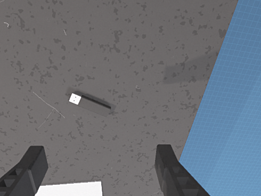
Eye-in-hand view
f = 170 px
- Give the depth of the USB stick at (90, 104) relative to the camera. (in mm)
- 214 millimeters.
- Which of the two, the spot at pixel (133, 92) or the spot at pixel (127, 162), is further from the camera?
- The spot at pixel (127, 162).
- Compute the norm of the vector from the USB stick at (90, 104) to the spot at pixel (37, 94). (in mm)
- 70 millimeters.
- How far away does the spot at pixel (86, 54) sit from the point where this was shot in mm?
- 197 millimeters.
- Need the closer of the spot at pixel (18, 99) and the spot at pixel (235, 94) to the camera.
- The spot at pixel (18, 99).
